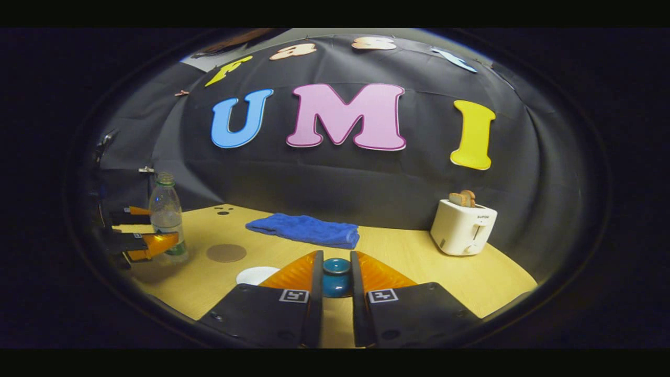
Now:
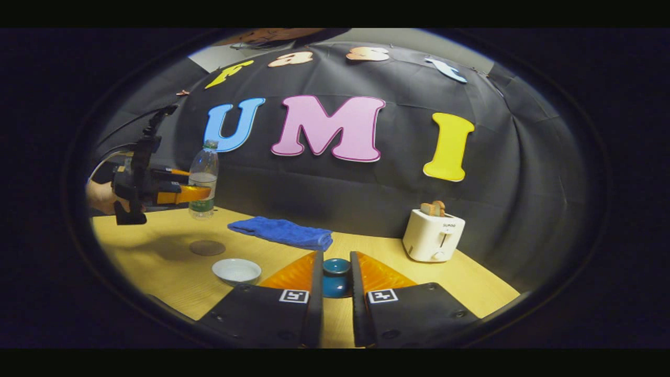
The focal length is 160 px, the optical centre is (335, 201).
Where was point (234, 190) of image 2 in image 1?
[250, 187]
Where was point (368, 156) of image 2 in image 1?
[393, 145]
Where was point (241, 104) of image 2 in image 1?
[247, 98]
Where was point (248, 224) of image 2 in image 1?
[267, 222]
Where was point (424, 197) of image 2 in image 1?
[452, 187]
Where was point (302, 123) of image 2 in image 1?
[317, 112]
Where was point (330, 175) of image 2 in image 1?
[353, 165]
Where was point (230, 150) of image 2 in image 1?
[241, 145]
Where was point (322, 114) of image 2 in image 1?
[339, 102]
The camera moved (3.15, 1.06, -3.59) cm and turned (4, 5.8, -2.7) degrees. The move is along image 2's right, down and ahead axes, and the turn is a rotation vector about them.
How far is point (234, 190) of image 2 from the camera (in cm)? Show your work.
In image 1: (250, 187)
Lens distortion: too large to triangulate
Depth ≈ 58.7 cm
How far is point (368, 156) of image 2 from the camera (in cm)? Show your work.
In image 1: (393, 145)
Lens distortion: too large to triangulate
Depth ≈ 48.5 cm
